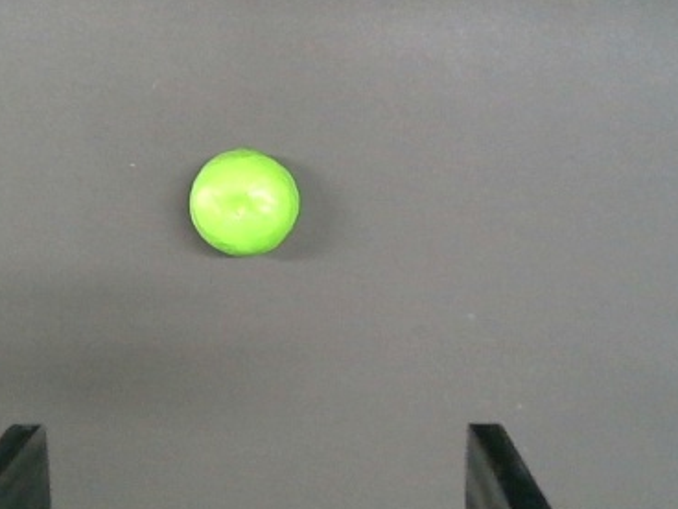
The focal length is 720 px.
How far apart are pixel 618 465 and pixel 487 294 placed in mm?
185

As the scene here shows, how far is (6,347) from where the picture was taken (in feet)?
1.851

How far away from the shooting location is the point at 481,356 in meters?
0.588

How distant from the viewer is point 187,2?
51.4cm

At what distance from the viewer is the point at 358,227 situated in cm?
55.9

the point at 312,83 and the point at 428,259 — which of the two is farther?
the point at 428,259

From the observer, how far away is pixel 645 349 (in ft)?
1.950

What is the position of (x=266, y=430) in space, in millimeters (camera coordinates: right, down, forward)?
(-60, 143, 592)

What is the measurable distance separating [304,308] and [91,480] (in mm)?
231

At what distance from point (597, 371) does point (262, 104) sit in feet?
1.124

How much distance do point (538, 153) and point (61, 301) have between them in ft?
1.284

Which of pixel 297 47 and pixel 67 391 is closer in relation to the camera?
pixel 297 47

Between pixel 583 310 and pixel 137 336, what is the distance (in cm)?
35.6

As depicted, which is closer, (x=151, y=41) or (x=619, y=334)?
(x=151, y=41)

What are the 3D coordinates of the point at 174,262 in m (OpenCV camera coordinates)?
(-0.130, 0.006, 0.557)

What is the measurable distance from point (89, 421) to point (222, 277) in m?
0.164

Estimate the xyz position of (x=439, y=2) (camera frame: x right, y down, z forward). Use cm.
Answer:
(7.5, -18.8, 52.5)

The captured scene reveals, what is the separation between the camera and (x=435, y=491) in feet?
2.005

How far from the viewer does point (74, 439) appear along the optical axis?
1.917 ft

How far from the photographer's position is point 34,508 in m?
0.146

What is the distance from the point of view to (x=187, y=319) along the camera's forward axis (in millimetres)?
567
